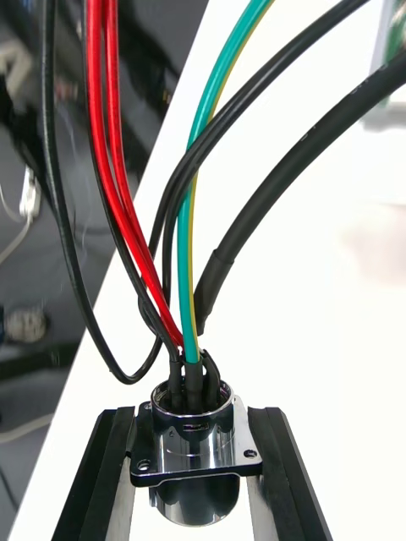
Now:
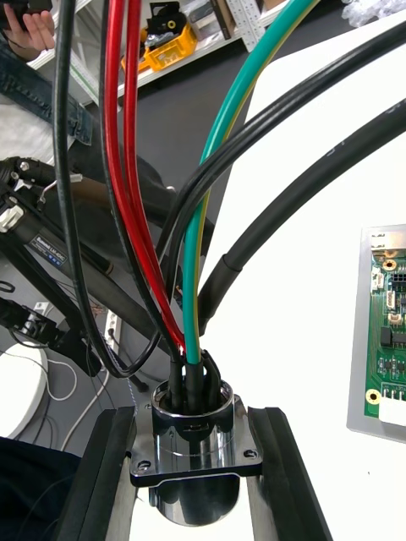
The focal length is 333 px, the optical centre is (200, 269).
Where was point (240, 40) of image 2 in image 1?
out of view
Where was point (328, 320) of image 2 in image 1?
[310, 112]
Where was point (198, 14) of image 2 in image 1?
out of view
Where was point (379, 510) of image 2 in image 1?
[331, 239]
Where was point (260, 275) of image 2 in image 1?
[249, 72]
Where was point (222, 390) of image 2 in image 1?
on the gripper
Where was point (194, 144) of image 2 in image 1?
out of view
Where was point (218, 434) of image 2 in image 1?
moved
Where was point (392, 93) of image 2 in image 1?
out of view
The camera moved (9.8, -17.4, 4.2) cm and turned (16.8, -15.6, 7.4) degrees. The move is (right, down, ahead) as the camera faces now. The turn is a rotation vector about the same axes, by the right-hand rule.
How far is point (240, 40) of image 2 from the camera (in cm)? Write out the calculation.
In image 1: out of view, so can't triangulate
Estimated depth ≈ 245.2 cm
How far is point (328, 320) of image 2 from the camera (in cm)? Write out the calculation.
In image 1: (310, 112)
Lens distortion: small
Corrected for the turn = (310, 112) rotated by (-16.8, 15.6, -7.4) degrees = (389, 189)
Disparity in y = 189 - 320 = -131 px
Pixels from centre = 189 - 269 = -80 px
Depth = (focal length * move down - pixels from centre * move ahead) / disparity = (333 * (-17.4) - (-80) * 4.2) / (-131) = (-5794.2 - (-336)) / (-131) = -5458.2 / (-131) = 41.7 cm
